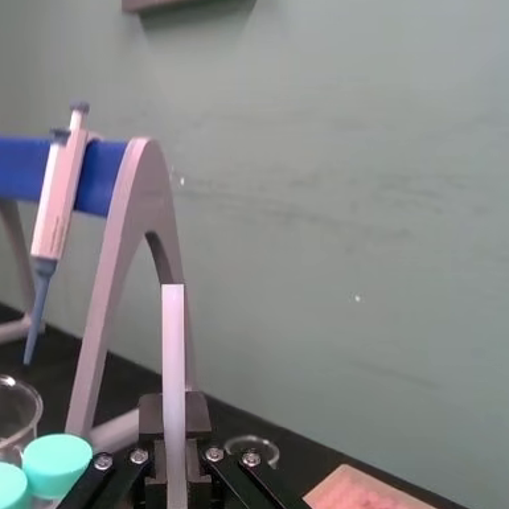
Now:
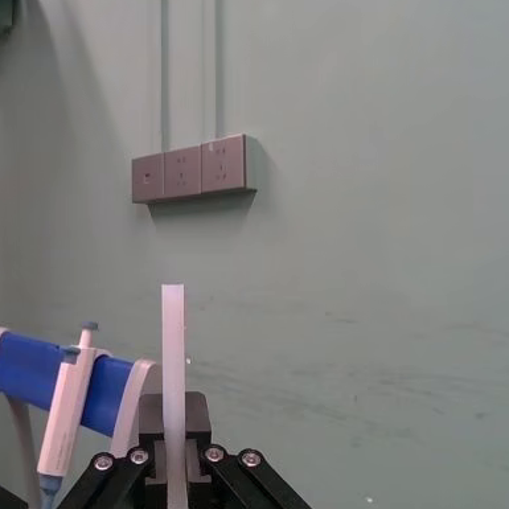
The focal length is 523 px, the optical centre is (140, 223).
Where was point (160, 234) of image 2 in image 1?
[153, 48]
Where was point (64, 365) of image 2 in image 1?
[53, 148]
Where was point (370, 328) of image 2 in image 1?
[376, 130]
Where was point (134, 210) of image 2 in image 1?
[124, 23]
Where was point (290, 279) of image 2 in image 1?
[293, 85]
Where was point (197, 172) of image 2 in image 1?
out of view
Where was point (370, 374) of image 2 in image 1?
[371, 178]
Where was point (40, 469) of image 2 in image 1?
[33, 254]
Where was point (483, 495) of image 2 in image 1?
[470, 285]
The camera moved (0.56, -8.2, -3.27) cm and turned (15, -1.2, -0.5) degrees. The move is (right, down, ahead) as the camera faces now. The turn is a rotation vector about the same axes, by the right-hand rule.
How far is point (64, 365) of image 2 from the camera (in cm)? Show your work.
In image 1: (53, 148)
Lens distortion: small
Without the rotation = (53, 148) rotated by (-15, 1.2, 0.5) degrees = (65, 285)
Parallax in y = 285 - 365 = -80 px
Pixels from centre = 285 - 223 = 62 px
Depth = (focal length · move down - pixels from centre · move ahead) / parallax = (523 · (-8.2) - 62 · (-3.27)) / (-80) = (-4288.6 - (-202.74)) / (-80) = -4085.86 / (-80) = 51.1 cm
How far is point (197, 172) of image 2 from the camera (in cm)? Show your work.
In image 1: out of view, so can't triangulate
Depth by eye ≈ 87.9 cm
